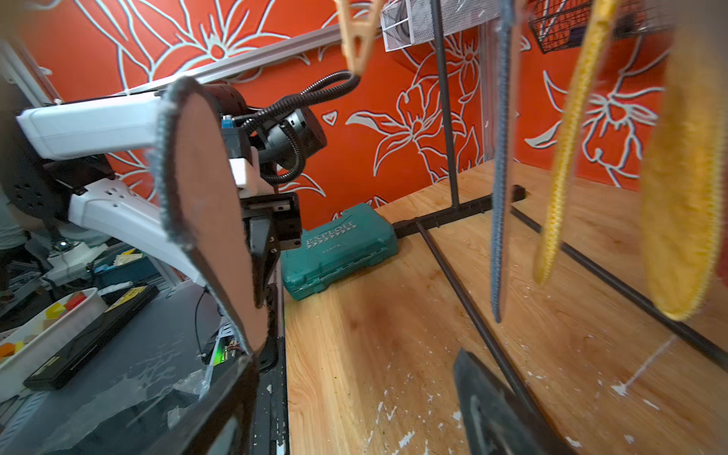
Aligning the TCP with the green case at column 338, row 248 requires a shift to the left.
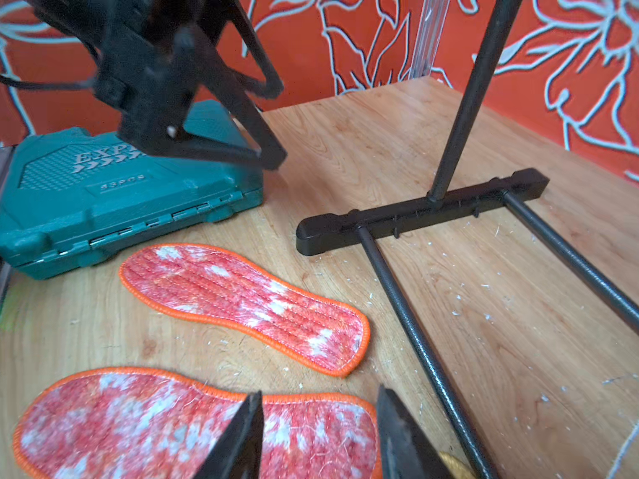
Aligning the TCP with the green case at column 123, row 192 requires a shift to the left.
